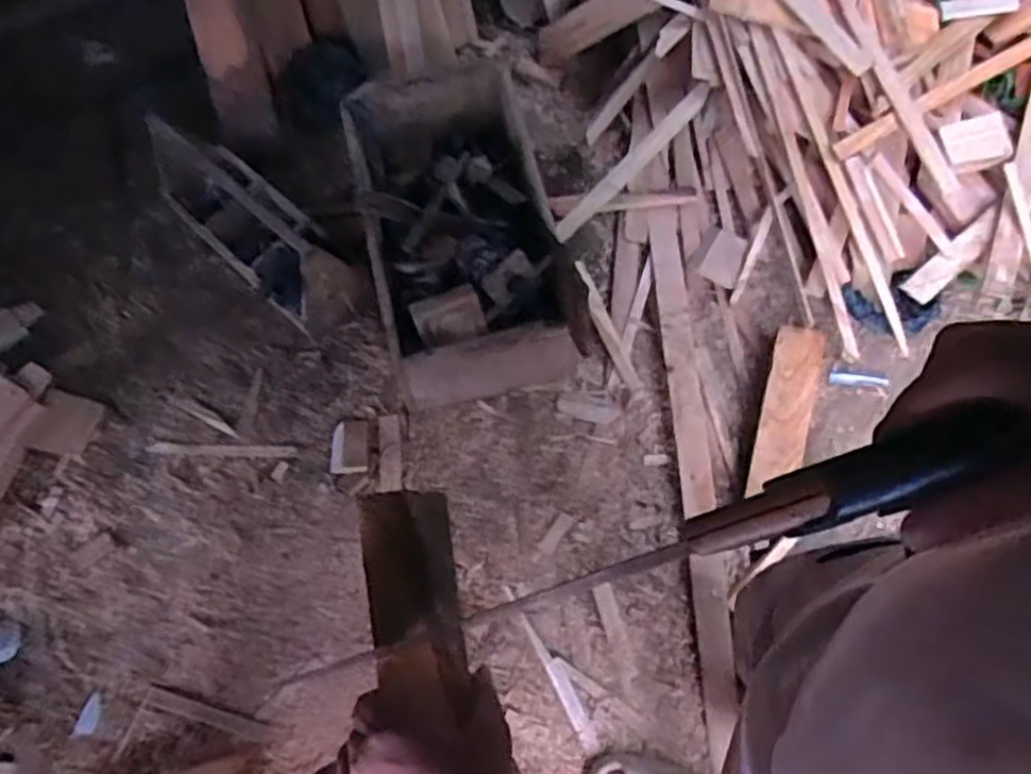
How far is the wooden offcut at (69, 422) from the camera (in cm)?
140.4
